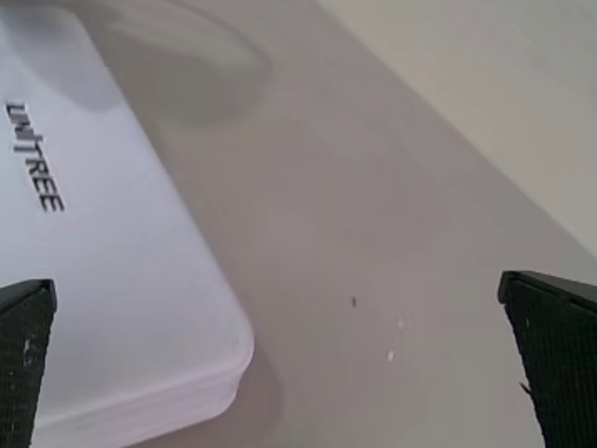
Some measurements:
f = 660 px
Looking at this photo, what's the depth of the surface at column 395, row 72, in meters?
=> 0.379 m
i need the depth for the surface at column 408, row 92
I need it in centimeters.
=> 36.9 cm
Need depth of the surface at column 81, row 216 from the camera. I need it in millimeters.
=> 206 mm
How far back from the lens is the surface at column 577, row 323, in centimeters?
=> 8.6 cm
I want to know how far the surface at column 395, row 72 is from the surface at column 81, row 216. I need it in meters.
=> 0.228 m
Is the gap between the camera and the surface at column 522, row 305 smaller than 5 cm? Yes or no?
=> no
